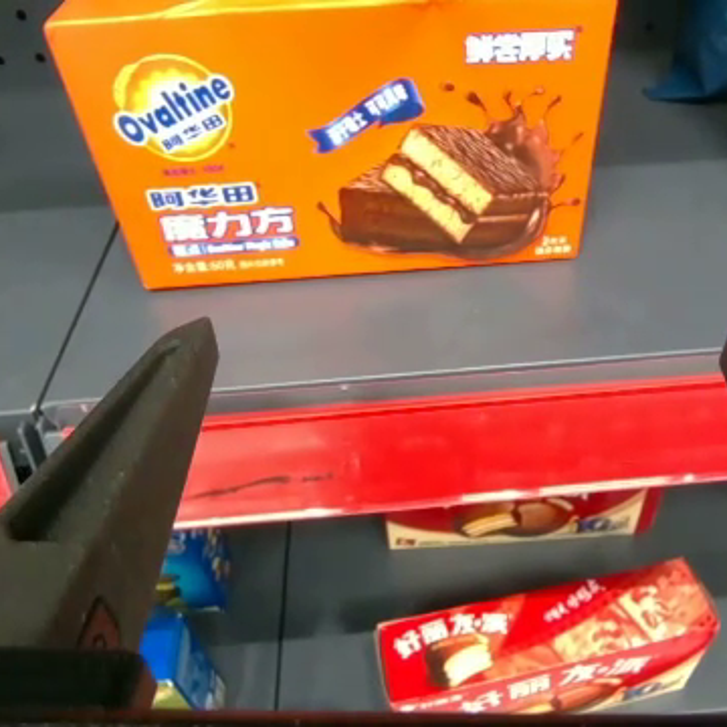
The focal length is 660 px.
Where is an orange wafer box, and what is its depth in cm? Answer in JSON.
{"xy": [332, 132], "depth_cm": 22.0}
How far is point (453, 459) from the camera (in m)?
0.226
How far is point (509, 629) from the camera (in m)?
0.463
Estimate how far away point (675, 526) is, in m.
0.629
